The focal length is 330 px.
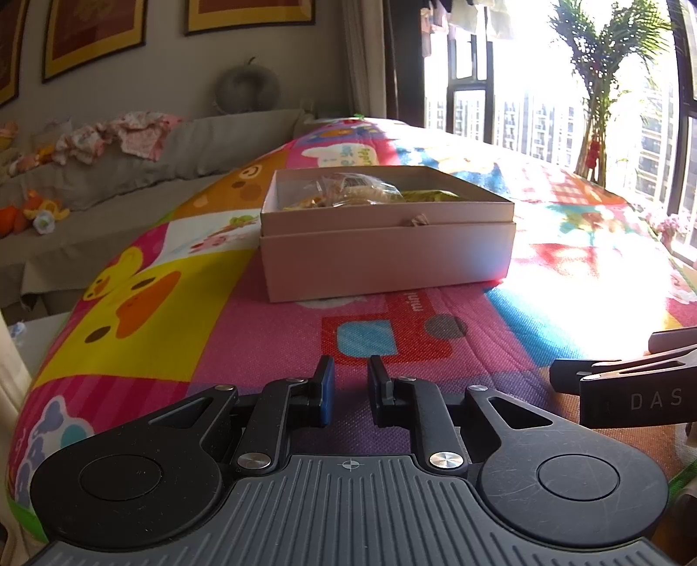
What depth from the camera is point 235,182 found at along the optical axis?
52.1cm

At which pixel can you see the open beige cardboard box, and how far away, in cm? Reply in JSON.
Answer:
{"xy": [388, 257], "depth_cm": 23.1}

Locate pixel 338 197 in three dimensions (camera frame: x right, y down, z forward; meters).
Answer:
(-0.010, -0.079, 0.277)

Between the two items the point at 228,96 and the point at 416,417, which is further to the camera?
the point at 228,96

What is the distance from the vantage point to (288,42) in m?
1.305

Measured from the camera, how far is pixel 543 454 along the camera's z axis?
2.19 inches

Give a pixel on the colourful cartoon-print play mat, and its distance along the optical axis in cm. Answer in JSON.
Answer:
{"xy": [183, 279], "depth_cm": 26.9}

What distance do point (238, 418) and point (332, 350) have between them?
10.7cm

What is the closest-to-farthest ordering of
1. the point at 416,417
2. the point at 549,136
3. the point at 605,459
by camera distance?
the point at 605,459, the point at 416,417, the point at 549,136

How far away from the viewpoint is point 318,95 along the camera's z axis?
1.455 meters

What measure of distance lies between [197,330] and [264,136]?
4.443ft

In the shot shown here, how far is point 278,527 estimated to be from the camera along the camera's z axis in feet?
0.141

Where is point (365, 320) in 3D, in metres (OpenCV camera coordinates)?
(0.010, 0.022, 0.215)

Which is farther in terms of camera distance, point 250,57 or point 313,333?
point 250,57

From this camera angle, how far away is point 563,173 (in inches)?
22.58

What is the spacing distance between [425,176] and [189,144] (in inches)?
49.78

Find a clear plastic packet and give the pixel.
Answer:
[349,190]

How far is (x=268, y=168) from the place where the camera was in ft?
1.761

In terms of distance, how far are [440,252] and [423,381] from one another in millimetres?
159

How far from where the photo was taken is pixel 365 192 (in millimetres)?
274
